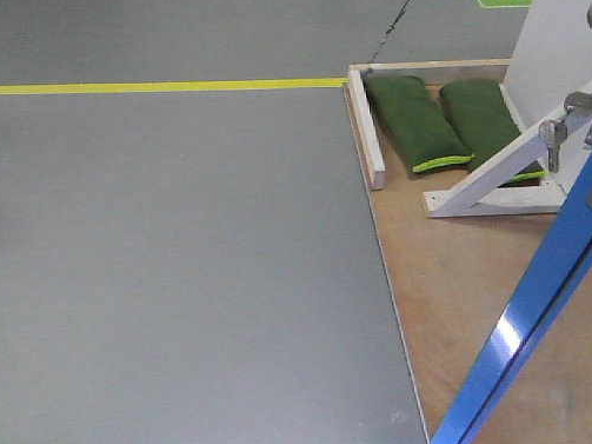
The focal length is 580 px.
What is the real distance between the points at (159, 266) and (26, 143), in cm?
75.0
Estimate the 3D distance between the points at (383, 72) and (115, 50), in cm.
106.5
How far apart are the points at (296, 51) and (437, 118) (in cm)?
70.1
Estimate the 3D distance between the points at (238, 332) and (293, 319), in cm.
14.6
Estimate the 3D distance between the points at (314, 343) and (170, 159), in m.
0.80
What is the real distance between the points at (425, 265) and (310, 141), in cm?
61.0
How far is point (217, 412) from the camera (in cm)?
133.2
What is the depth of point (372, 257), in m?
1.61
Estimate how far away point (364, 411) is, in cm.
133.3
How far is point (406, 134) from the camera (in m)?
1.82
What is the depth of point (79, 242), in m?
1.68
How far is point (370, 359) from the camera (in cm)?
142.5
